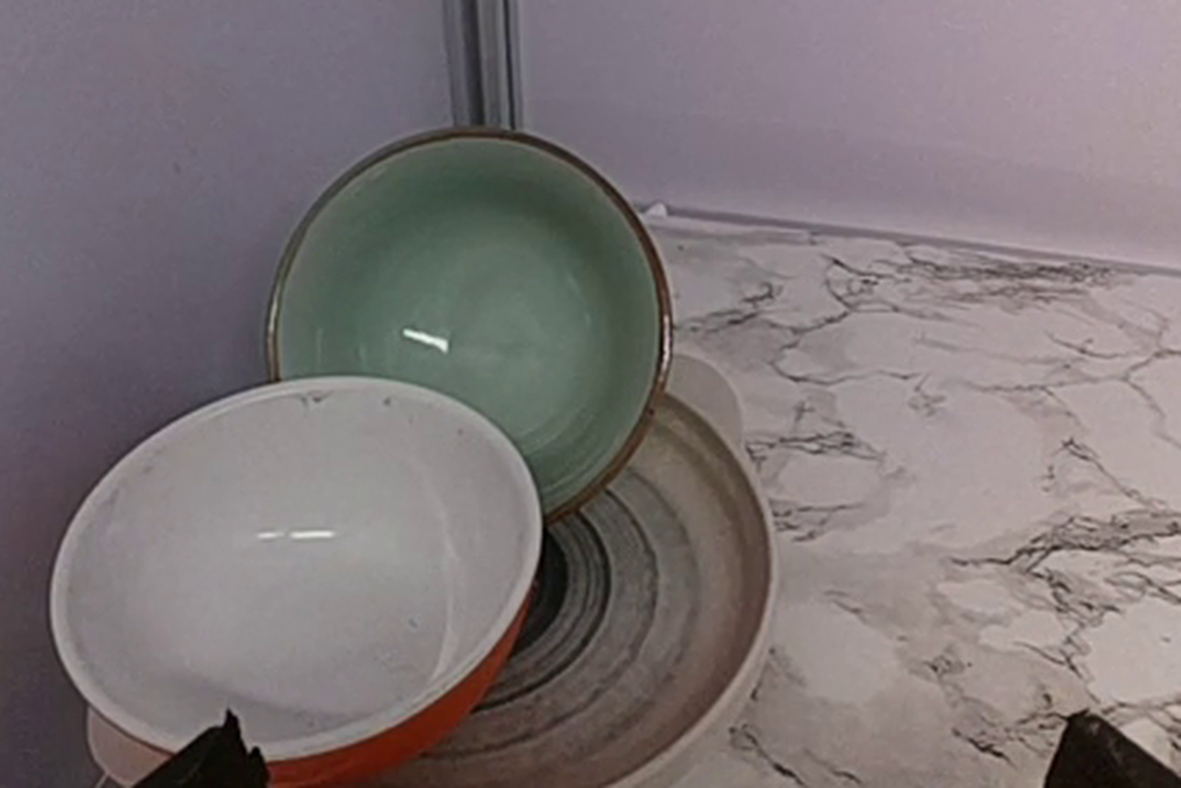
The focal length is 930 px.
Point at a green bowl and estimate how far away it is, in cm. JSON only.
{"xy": [477, 269], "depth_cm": 28.9}
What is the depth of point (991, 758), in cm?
21.4
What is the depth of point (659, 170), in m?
0.497
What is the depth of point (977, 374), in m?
0.359
